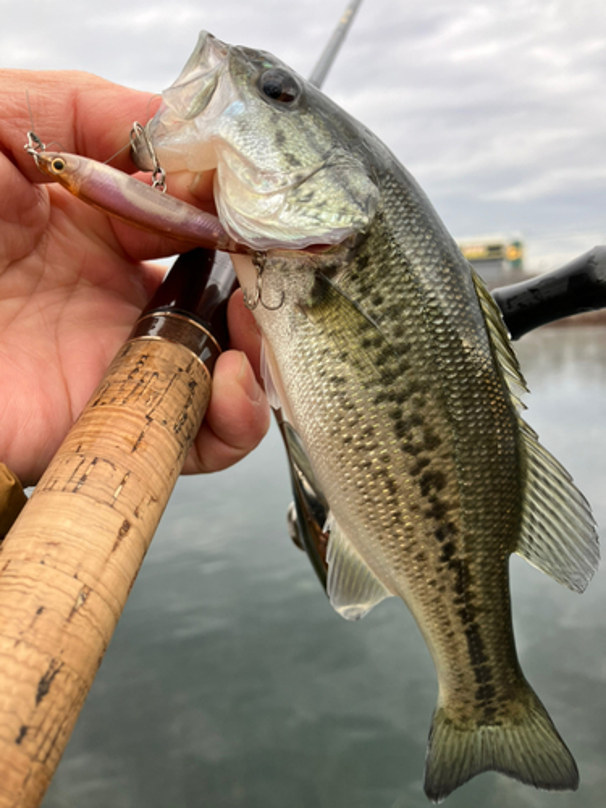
distance camera the fishing lure near (133, 199)
237 mm
distance camera the treble hook near (149, 146)
255 mm
distance camera the point at (5, 658)
175 mm
distance camera the point at (298, 262)
263 mm
distance camera the point at (351, 601)
277 mm
